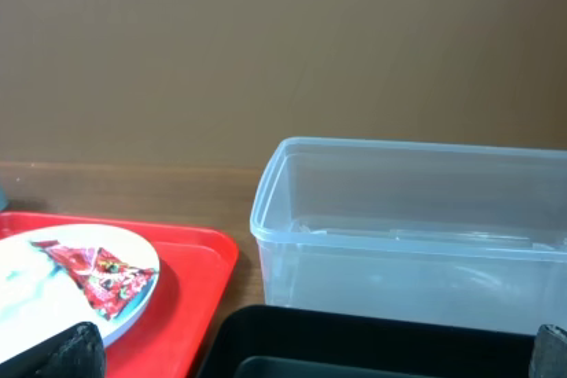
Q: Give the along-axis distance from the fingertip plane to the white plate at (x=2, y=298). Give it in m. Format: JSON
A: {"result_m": 0.216}
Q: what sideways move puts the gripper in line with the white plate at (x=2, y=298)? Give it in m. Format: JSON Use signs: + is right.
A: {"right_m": -0.260}
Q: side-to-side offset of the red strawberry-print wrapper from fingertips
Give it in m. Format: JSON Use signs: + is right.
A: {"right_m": -0.173}
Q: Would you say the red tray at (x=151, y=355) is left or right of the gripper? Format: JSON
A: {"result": "left"}
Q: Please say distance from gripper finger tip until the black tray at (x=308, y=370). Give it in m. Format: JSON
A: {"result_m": 0.239}
